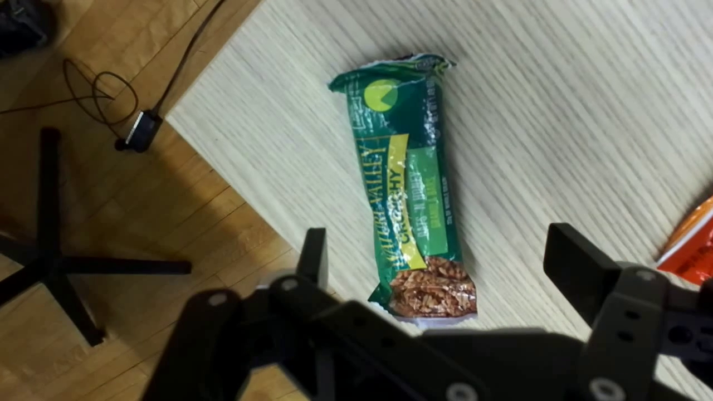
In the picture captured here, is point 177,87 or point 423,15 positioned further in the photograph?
point 177,87

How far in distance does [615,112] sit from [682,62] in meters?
0.028

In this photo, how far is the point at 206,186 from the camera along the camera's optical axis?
111.6cm

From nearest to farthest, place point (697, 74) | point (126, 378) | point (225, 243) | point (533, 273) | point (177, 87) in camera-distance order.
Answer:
1. point (697, 74)
2. point (533, 273)
3. point (177, 87)
4. point (225, 243)
5. point (126, 378)

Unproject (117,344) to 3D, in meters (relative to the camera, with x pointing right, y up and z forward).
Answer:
(-0.843, -0.502, 1.427)

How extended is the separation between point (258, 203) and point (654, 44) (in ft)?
0.648

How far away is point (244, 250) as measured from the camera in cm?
116.5

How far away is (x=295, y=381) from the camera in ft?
0.368

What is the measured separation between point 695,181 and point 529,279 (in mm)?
84

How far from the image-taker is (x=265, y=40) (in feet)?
0.639

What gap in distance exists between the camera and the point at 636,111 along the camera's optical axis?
17.4cm

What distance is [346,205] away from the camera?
219 millimetres

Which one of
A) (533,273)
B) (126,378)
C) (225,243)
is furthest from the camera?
(126,378)

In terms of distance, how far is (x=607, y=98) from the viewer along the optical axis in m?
0.174

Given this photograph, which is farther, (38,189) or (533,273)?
(38,189)

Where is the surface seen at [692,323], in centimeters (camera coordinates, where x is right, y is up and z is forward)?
(9.1, -3.3, 11.1)

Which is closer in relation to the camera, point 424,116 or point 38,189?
point 424,116

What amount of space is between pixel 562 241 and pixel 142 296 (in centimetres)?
143.1

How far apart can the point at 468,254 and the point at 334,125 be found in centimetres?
9.7

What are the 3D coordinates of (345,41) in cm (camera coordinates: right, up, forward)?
(-0.6, 7.3, 18.7)

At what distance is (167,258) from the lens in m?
1.238

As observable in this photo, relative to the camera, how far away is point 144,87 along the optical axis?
104.4 cm

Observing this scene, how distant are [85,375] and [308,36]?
182.3cm
